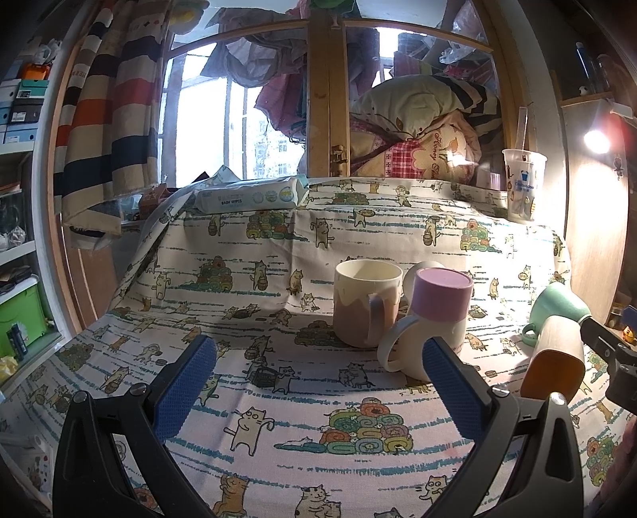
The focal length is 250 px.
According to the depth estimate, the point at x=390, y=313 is 262 millimetres from the camera.
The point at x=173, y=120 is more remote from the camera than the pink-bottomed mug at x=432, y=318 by 811 millimetres.
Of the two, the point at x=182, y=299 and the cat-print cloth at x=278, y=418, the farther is the point at x=182, y=299.
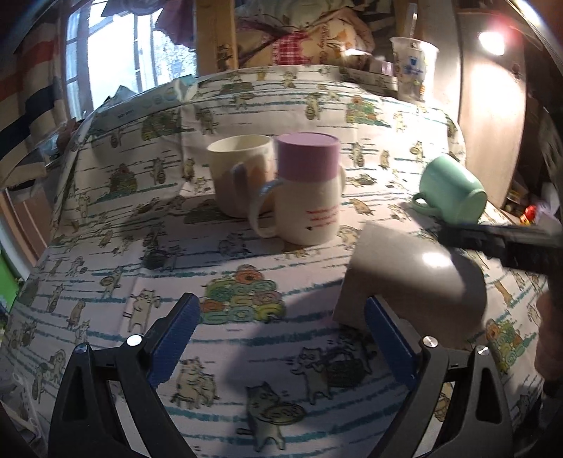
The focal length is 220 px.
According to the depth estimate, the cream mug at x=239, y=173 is 206 millimetres from the camera.
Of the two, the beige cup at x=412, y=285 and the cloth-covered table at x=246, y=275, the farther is the cloth-covered table.
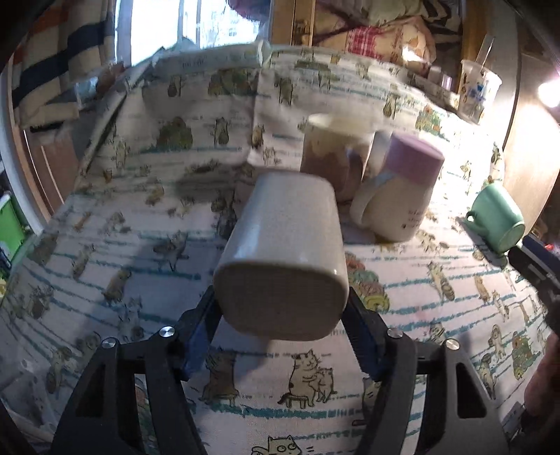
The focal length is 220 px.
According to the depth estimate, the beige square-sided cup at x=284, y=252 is 80 millimetres from the camera.
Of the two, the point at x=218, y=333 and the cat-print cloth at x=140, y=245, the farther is the cat-print cloth at x=140, y=245.
